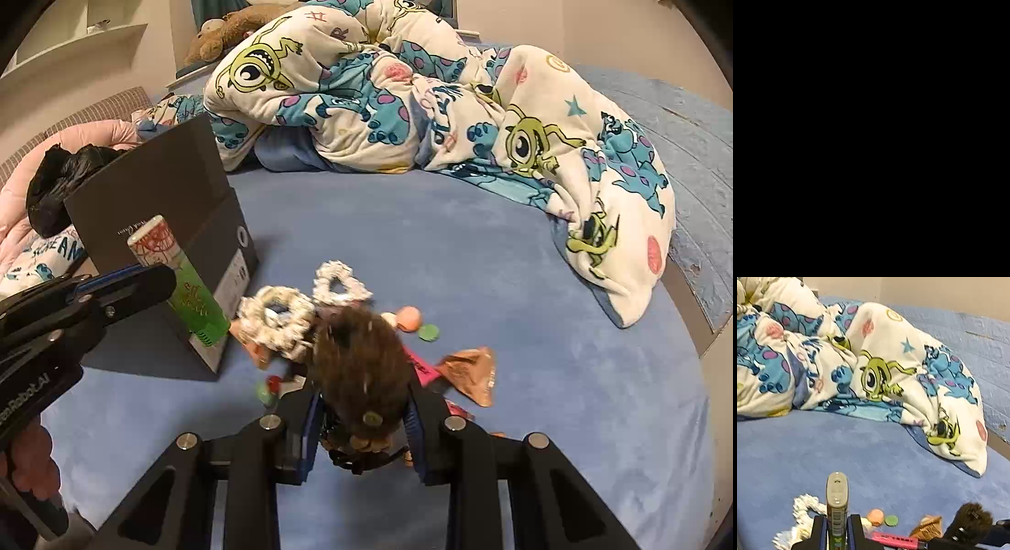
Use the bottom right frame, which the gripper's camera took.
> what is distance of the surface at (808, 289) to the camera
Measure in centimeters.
About 76.8 centimeters
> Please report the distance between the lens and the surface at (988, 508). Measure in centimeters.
About 38.1 centimeters
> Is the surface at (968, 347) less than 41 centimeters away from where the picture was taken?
No
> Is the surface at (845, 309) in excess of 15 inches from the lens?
Yes
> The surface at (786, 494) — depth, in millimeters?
About 348 millimeters
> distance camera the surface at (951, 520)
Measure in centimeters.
About 34.6 centimeters
